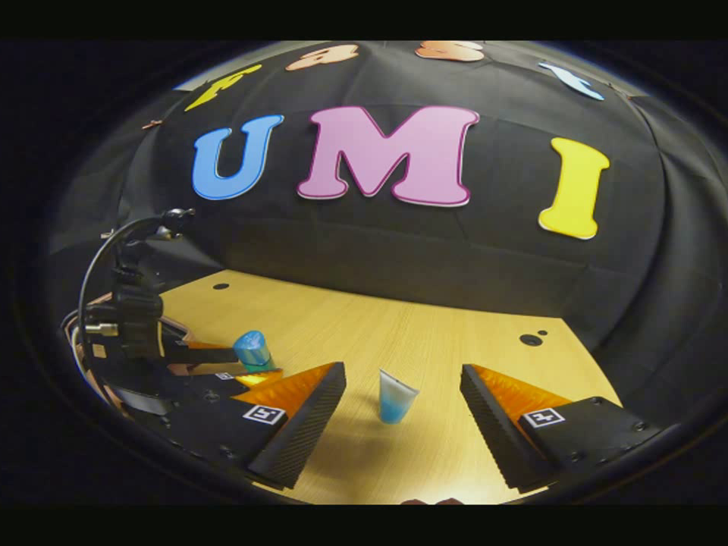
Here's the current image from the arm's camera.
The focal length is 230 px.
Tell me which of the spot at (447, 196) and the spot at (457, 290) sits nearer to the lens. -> spot at (447, 196)
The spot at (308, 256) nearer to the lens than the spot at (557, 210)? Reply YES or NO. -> NO
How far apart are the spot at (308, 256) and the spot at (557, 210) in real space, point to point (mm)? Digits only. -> 662
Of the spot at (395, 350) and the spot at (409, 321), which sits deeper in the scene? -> spot at (409, 321)
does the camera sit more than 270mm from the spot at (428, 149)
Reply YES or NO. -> YES
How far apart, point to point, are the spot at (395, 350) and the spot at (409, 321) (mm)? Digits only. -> 121
